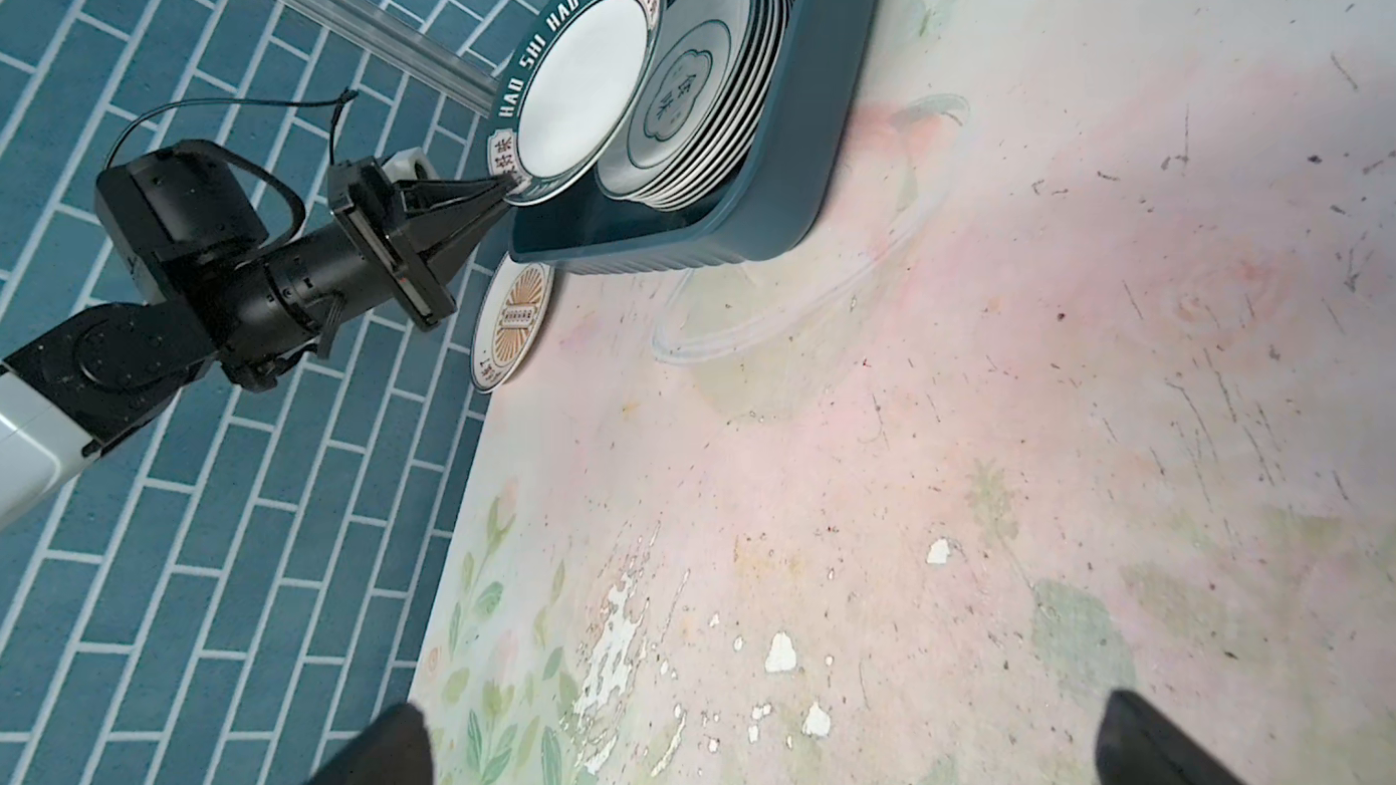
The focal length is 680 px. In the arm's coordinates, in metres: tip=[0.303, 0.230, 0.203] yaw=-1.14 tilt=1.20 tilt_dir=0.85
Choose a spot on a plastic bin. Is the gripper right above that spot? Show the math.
Plastic bin: at (832, 58)
Where the gripper would land: (1206, 759)
Offset right in the image ≈ -0.075 m
Offset up in the image ≈ 0.342 m
Image right, in the arm's axes = (cos(yaw), sin(yaw)) = (cos(-1.14), sin(-1.14)) = (0.418, -0.909)
Image up, in the arm's axes = (-sin(yaw), cos(yaw)) = (0.909, 0.418)
Move = offset right * image right + offset up * image up = -0.075 * (0.418, -0.909) + 0.342 * (0.909, 0.418) = (0.280, 0.211) m
New position = tip + move = (0.303, 0.230) + (0.280, 0.211) = (0.583, 0.441) m
Length of the move = sqrt(0.280^2 + 0.211^2) = 0.351 m
Lined up (within 0.02 m)? 0.351 >= 0.02, so no
